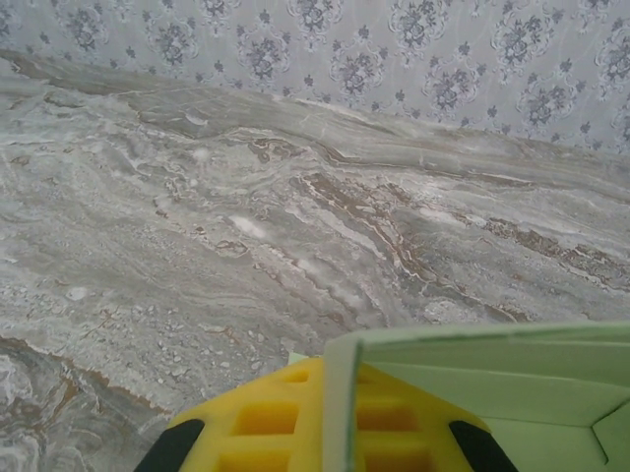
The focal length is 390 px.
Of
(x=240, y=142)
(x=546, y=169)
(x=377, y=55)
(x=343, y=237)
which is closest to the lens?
(x=343, y=237)

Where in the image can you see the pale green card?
(492, 383)

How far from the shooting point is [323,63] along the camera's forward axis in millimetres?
469

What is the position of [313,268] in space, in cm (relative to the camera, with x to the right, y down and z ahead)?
(-0.4, 2.2, 25.9)

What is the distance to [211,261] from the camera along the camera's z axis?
253 millimetres

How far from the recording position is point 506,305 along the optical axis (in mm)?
254

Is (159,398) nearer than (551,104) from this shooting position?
Yes

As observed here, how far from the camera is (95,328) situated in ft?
0.676

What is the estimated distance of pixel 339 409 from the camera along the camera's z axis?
0.217ft

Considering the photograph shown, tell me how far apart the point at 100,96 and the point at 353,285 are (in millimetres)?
362

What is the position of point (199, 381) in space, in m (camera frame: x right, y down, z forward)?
(-0.060, 0.072, 0.191)

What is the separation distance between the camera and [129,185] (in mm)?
305

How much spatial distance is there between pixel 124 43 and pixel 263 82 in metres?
0.182

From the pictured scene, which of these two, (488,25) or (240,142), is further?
(488,25)

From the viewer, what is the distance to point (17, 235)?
0.250m

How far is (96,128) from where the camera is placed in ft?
1.202

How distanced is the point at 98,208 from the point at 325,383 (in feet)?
0.871

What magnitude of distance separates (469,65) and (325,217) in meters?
0.291
